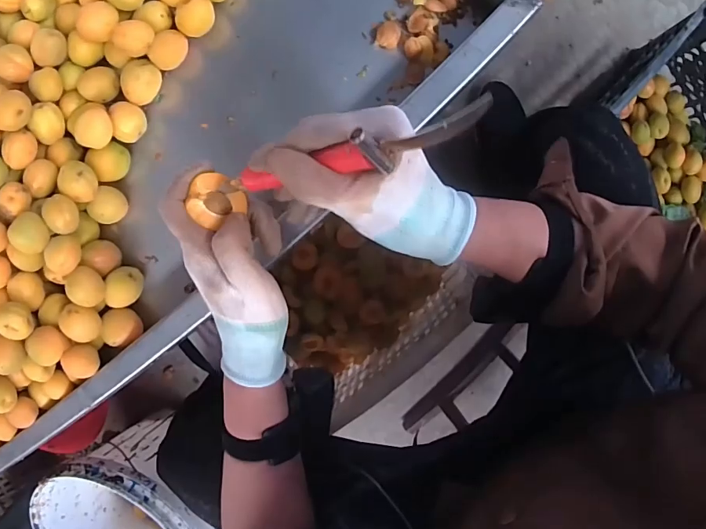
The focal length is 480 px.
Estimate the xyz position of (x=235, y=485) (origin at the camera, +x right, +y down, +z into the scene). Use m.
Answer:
(-0.084, 0.184, 0.359)

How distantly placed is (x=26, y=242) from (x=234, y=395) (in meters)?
0.25

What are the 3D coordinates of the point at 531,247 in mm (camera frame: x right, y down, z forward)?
(121, -7, 310)

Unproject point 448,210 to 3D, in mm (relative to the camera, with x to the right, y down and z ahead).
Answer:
(60, -31, 298)

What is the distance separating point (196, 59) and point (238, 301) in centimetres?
29.1

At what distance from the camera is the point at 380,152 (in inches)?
10.06

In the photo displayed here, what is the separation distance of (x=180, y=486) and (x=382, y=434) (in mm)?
528

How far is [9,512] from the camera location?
0.69m

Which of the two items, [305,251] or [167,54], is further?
[305,251]

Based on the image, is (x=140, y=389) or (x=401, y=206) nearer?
(x=401, y=206)

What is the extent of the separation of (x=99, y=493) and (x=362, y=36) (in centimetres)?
89.1

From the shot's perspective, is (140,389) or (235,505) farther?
(140,389)

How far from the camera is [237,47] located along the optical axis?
442 millimetres

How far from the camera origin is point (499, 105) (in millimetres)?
788

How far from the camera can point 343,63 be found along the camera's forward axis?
427 millimetres

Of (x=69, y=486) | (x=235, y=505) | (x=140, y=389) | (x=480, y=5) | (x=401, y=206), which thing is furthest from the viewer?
(x=140, y=389)

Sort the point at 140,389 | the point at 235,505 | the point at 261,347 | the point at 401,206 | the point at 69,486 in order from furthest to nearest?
the point at 140,389 → the point at 69,486 → the point at 235,505 → the point at 261,347 → the point at 401,206

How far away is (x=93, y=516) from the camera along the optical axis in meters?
0.73

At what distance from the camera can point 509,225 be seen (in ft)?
1.01

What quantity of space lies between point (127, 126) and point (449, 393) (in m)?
0.67

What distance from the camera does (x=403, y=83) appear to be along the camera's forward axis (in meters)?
0.43

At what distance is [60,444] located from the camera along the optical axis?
0.83 metres

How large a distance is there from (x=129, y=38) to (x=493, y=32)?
0.34 m
